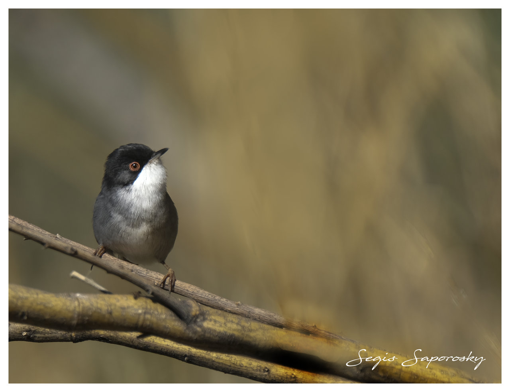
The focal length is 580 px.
How wide must the gripper open to fit around the small bird seen at (x=136, y=209) (centimeters)? Just the number.
3.8
Depth to the small bird seen at (x=136, y=209), please. (Unit: centimeters) Just the number.
27.0
